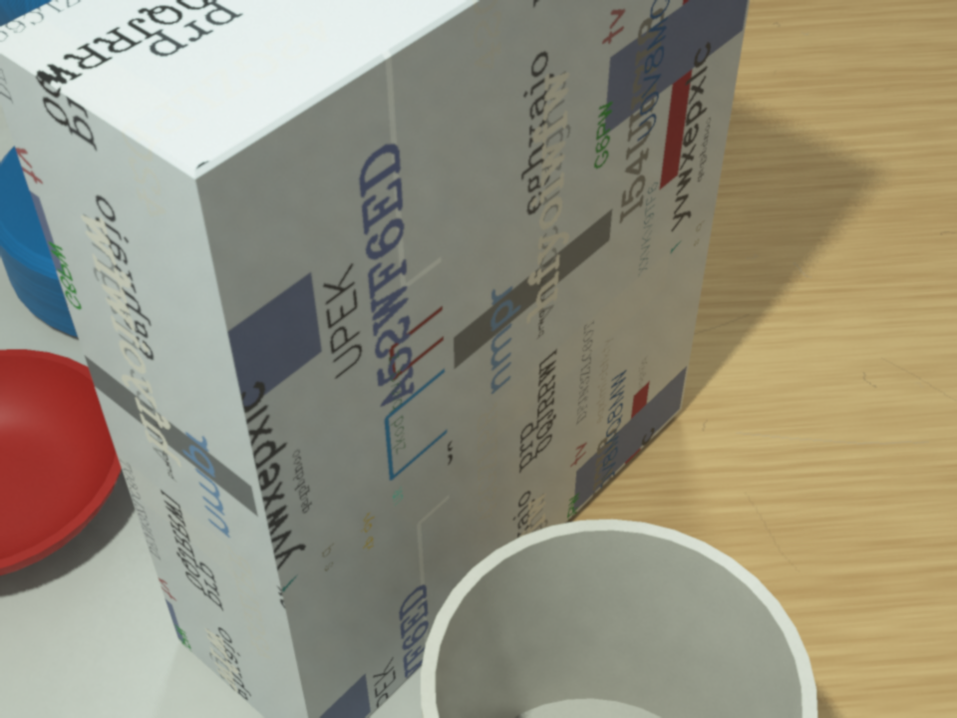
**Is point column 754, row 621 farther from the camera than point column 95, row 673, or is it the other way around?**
point column 95, row 673

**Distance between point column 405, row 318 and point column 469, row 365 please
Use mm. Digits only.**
36

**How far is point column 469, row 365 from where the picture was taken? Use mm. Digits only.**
300

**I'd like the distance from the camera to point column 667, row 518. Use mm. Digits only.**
406

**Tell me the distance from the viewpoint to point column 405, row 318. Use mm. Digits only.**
269

